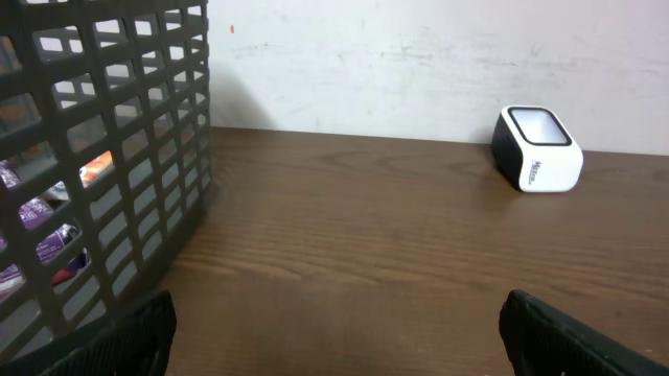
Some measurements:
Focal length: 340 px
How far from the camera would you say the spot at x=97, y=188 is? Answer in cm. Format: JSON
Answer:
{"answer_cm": 20.1}
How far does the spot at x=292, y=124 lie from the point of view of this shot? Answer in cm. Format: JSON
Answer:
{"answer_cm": 61.8}
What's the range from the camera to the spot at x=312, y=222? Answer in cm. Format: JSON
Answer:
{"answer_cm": 39.9}
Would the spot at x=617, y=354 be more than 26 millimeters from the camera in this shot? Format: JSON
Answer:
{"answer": true}
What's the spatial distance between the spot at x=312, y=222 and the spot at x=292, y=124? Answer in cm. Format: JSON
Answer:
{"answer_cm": 27.5}
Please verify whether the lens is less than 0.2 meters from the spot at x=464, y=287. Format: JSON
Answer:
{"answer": false}
